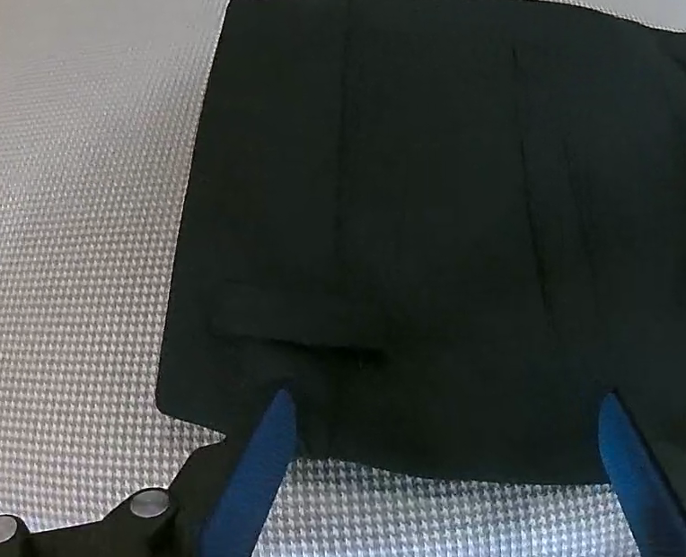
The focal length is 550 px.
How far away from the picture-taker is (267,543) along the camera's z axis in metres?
0.15

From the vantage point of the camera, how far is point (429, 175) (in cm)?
17.1

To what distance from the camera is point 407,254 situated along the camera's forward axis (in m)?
0.16

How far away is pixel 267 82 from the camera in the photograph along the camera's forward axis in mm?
175

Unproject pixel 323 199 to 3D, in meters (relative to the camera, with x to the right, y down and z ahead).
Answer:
(-0.006, -0.023, 0.164)

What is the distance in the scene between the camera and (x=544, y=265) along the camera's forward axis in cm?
16.3

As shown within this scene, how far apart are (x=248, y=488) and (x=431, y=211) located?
0.10 metres

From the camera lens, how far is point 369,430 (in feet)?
0.48

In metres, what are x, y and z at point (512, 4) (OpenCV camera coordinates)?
(0.067, -0.115, 0.202)

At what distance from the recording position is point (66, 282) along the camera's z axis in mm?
188

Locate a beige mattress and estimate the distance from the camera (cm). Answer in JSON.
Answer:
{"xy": [39, 198], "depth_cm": 20.4}

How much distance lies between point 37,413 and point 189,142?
11.9 centimetres

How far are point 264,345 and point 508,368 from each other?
2.72 inches

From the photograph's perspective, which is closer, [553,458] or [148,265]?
[553,458]

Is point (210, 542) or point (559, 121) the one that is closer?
point (210, 542)

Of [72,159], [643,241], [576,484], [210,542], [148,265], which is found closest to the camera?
[210,542]

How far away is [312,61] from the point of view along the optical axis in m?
0.18

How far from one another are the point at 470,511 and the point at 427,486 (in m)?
0.01
